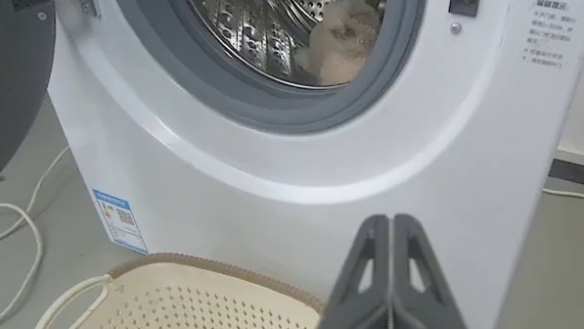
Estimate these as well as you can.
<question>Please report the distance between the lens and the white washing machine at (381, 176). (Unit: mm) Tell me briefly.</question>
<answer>The distance between the lens and the white washing machine at (381, 176) is 486 mm.</answer>
